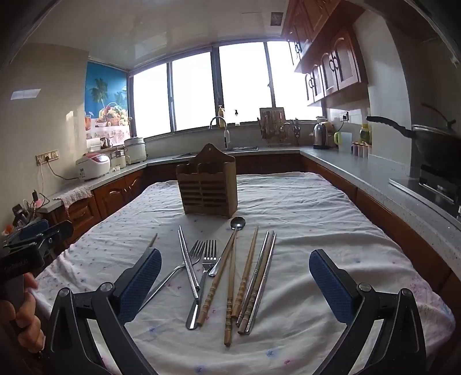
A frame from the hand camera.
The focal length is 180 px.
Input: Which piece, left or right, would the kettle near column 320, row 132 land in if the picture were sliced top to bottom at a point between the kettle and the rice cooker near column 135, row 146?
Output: right
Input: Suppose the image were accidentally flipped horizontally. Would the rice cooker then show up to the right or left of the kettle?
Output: right
